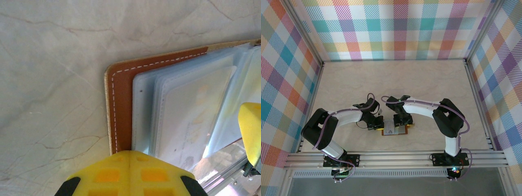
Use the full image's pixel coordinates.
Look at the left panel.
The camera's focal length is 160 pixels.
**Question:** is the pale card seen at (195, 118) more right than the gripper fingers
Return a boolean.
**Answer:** True

